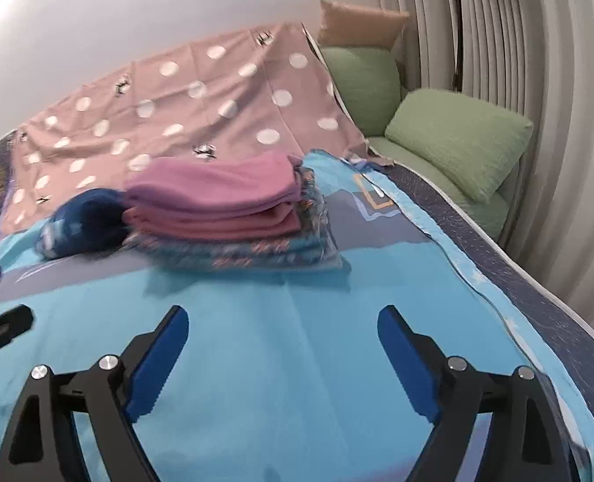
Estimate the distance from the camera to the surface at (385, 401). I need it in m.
0.178

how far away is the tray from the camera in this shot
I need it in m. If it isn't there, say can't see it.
can't see it

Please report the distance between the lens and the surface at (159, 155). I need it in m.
0.698

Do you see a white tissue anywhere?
no

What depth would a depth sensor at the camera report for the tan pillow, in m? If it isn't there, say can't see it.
0.811

